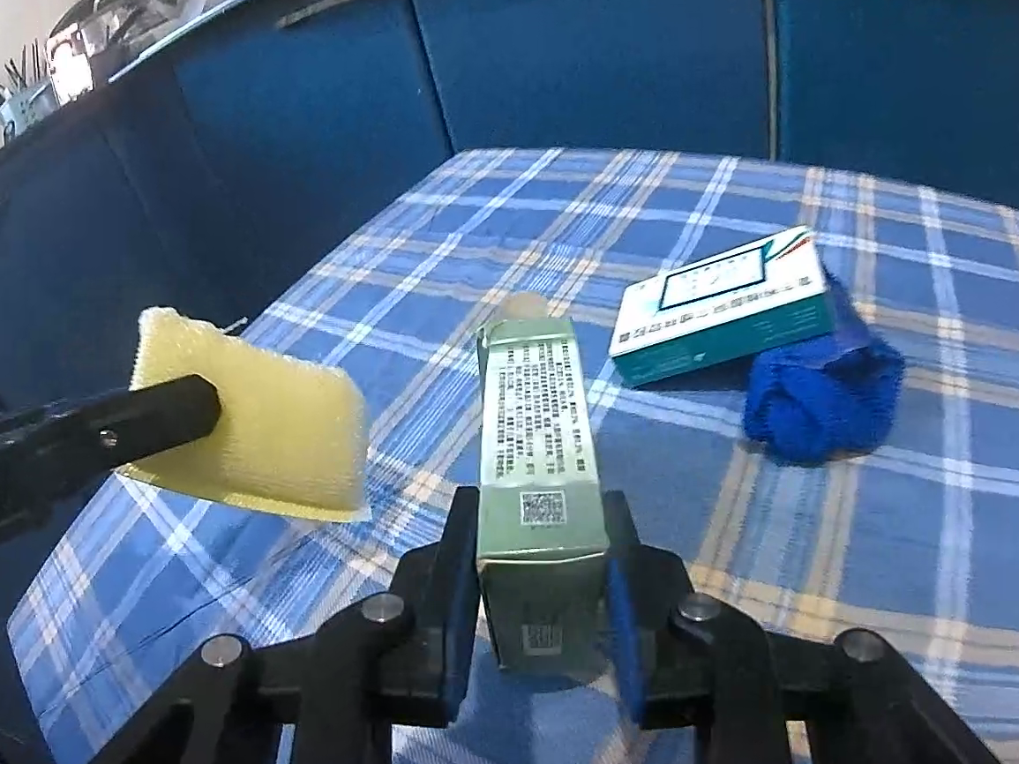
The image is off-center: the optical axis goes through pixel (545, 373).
Express the location of the sponge relative to the camera as a 3D vector in cm, with the axes being x right, y down, z forward. -> (-8.1, 2.1, 15.3)
